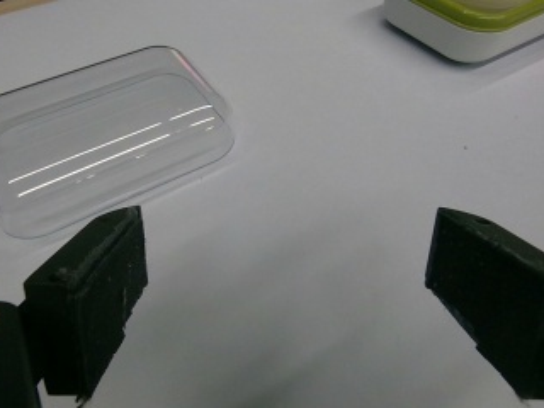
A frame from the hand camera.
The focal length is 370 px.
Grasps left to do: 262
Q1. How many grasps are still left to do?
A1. There are 262 grasps left to do.

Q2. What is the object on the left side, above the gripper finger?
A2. It is a clear plastic tray or lid with rounded corners.

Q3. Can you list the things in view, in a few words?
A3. Clear plastic tray, green-and-white container, black gripper fingers, white surface.

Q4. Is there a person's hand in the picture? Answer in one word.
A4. No

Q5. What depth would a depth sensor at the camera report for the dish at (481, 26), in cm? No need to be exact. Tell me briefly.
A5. Around 23 cm.

